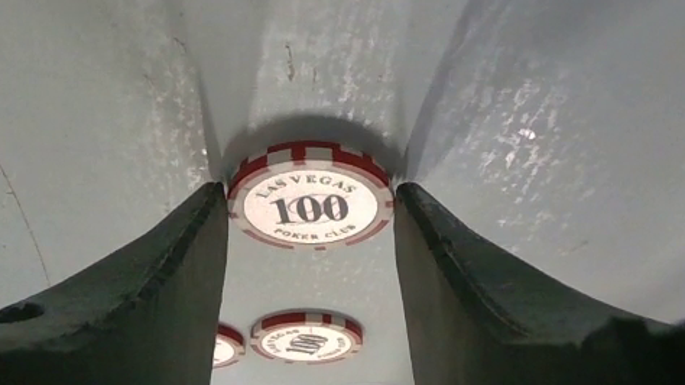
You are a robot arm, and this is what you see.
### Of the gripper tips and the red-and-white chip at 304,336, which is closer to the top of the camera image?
The gripper tips.

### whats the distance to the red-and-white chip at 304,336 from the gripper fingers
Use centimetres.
8.7 cm.

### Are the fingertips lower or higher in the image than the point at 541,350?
Higher.

